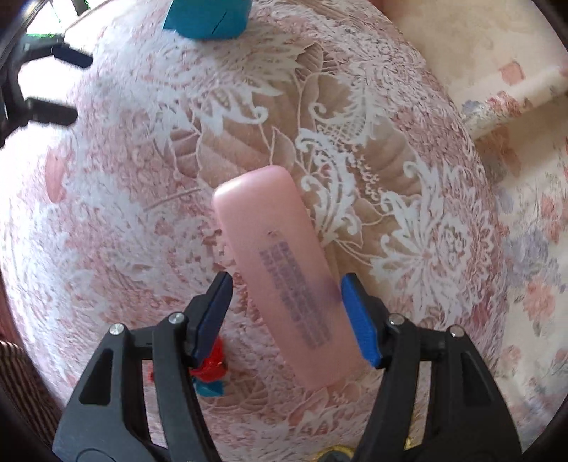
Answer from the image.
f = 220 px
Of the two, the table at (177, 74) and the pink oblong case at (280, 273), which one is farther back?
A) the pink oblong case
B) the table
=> B
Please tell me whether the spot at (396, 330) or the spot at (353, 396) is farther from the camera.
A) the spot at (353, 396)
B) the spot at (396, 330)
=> A
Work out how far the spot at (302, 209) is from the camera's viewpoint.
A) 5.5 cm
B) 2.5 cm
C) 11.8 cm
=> C
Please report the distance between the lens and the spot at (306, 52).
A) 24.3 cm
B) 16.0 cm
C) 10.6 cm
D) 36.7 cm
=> B
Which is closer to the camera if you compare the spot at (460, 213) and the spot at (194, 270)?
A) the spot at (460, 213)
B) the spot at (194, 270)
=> B
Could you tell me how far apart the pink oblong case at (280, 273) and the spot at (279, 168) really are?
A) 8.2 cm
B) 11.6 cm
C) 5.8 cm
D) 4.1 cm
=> C
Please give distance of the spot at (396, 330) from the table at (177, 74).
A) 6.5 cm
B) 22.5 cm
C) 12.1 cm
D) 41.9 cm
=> B
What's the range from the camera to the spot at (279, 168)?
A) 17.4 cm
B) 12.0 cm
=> B
